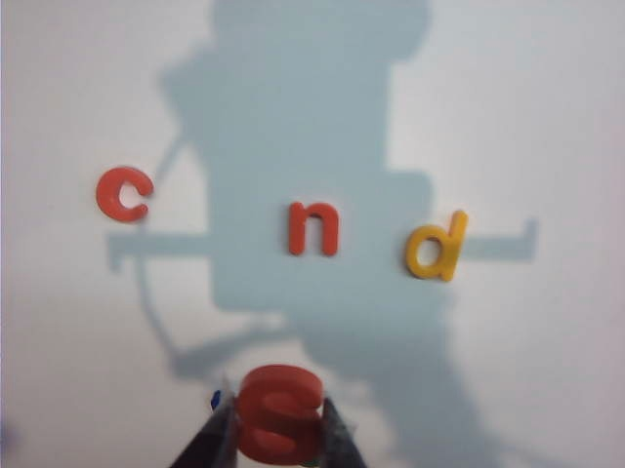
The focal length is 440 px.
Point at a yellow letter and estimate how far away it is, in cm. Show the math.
Pixel: (450, 243)
Edge pixels: (411, 236), (460, 249)
Size in the image = √((460 − 411)² + (249 − 236)²) = 51 px
Actual size ≈ 2.2 cm
Distance from the camera = focal length × actual size / size in the image = 440 × 2.2 / 51 = 19.0 cm
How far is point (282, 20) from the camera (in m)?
0.180
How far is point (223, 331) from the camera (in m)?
0.212
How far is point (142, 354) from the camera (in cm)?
21.5
